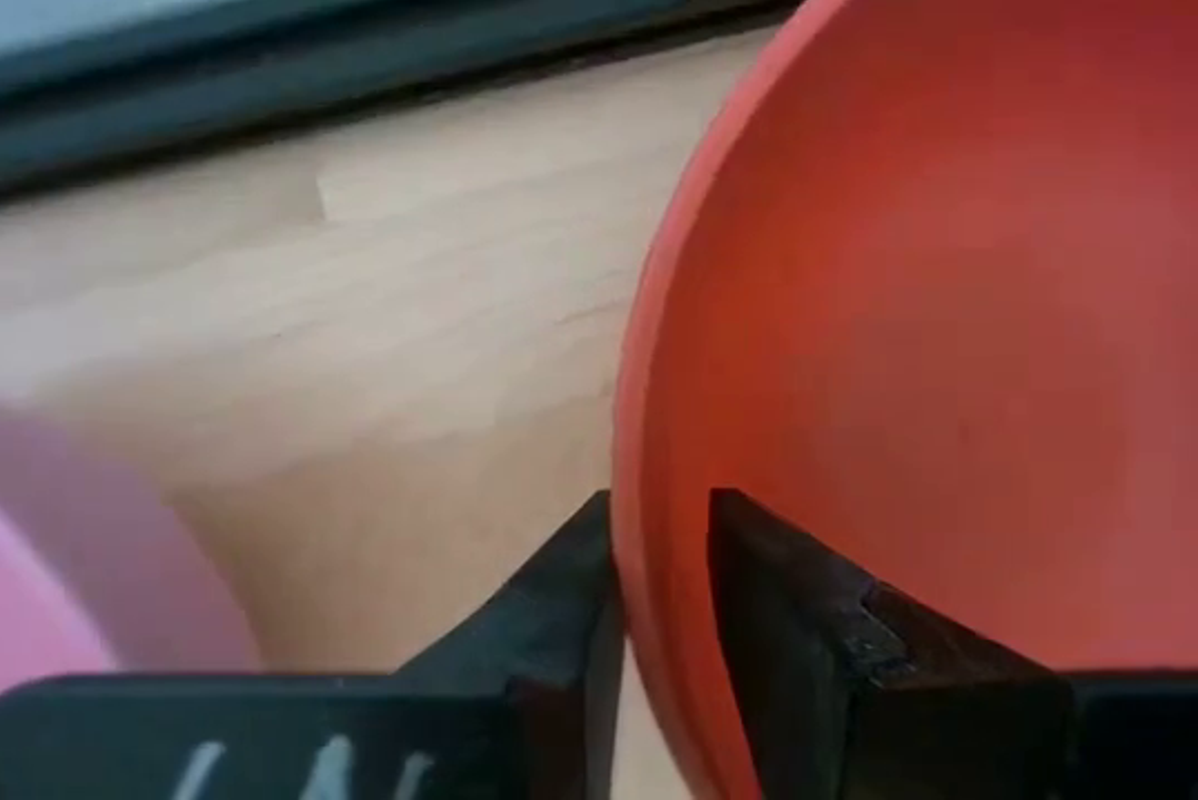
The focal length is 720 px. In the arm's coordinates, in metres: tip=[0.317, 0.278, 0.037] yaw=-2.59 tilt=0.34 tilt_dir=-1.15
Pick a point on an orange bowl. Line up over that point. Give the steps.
Orange bowl: pixel (969, 339)
Where the gripper would land: (645, 493)
Gap right in the picture ≈ 0.059 m
Gap up in the picture ≈ 0.031 m
Picture right, in the arm's axes = (cos(yaw), sin(yaw)) = (cos(-2.59), sin(-2.59)) = (-0.852, -0.524)
Picture up, in the arm's axes = (-sin(yaw), cos(yaw)) = (0.524, -0.852)
Move = gap right × picture right + gap up × picture up = 0.059 × (-0.852, -0.524) + 0.031 × (0.524, -0.852) = (-0.034, -0.057) m
New position = tip + move = (0.317, 0.278) + (-0.034, -0.057) = (0.283, 0.221) m
Length of the move = √((-0.034)² + (-0.057)²) = 0.066 m
Lined up before the move (within 0.02 m)? 0.066 ≥ 0.02, so no
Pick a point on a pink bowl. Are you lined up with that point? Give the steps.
Pink bowl: pixel (54, 580)
Where the gripper would land: (645, 493)
Gap right in the picture ≈ -0.071 m
Gap up in the picture ≈ 0.000 m
Picture right, in the arm's axes = (cos(yaw), sin(yaw)) = (cos(-2.59), sin(-2.59)) = (-0.852, -0.524)
Picture up, in the arm's axes = (-sin(yaw), cos(yaw)) = (0.524, -0.852)
Move = gap right × picture right + gap up × picture up = -0.071 × (-0.852, -0.524) + 0.000 × (0.524, -0.852) = (0.060, 0.037) m
New position = tip + move = (0.317, 0.278) + (0.060, 0.037) = (0.377, 0.315) m
Length of the move = √(0.060² + 0.037²) = 0.070 m
Lined up (within 0.02 m)? 0.070 ≥ 0.02, so no
